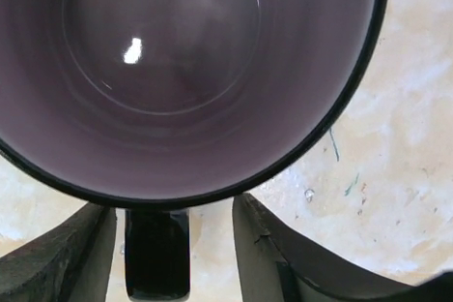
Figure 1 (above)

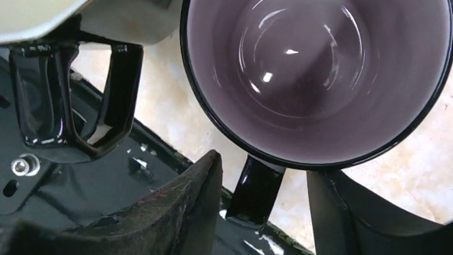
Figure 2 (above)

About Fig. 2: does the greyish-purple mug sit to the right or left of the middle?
right
